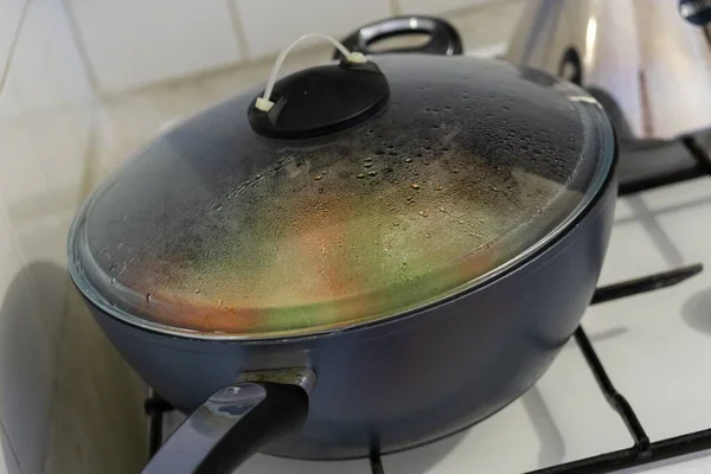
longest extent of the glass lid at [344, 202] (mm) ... 280
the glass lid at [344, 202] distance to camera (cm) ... 63
